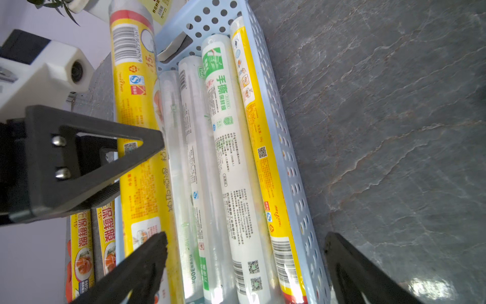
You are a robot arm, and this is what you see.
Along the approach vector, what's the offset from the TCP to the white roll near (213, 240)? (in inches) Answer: Around 2.6 in to go.
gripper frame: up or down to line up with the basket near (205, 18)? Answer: It's up in the gripper's frame.
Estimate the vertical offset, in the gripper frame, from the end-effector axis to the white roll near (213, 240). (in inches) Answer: You'd move 3.3 in down.
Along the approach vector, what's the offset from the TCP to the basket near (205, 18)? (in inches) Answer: Around 7.6 in to go.
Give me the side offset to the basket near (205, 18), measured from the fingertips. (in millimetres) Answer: Approximately 50 mm to the left.
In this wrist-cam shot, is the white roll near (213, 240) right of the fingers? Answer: no
